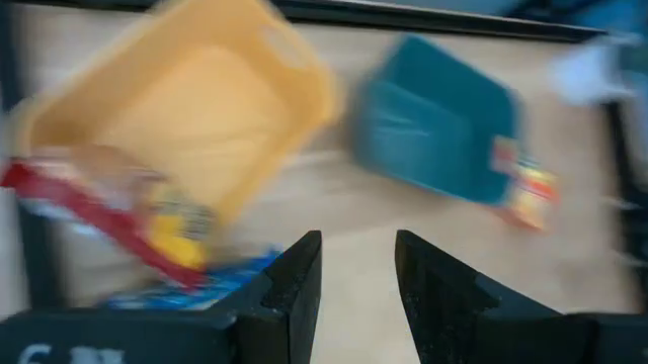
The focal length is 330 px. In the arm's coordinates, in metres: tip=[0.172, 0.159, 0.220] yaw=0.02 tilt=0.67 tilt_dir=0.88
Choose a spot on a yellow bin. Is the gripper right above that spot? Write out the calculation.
Yellow bin: pixel (192, 111)
Where the gripper would land: (226, 236)
Offset right in the picture ≈ -0.037 m
Offset up in the picture ≈ 0.117 m
Picture right, in the arm's axes = (cos(yaw), sin(yaw)) = (cos(0.02), sin(0.02)) = (1.000, 0.020)
Picture up, in the arm's axes = (-sin(yaw), cos(yaw)) = (-0.020, 1.000)
Move = offset right × picture right + offset up × picture up = -0.037 × (1.000, 0.020) + 0.117 × (-0.020, 1.000) = (-0.039, 0.116) m
Goal = tip + move = (0.172, 0.159) + (-0.039, 0.116) = (0.133, 0.275) m
Distance to move = √((-0.039)² + 0.116²) = 0.122 m
Lined up (within 0.02 m)? 0.122 ≥ 0.02, so no
